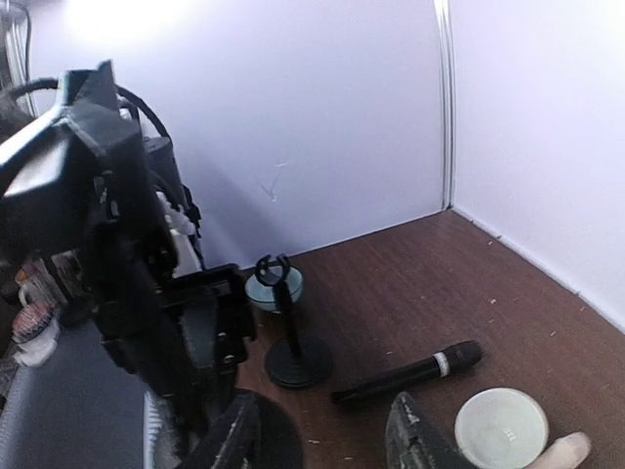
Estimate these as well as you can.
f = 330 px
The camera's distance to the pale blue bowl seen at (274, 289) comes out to 42.8 centimetres.
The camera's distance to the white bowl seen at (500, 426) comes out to 33.8 centimetres.
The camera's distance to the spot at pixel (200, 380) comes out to 13.5 centimetres.
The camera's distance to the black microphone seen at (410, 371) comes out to 43.9 centimetres.
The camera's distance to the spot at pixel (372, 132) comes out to 80.3 centimetres.
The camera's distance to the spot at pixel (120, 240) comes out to 8.7 centimetres.
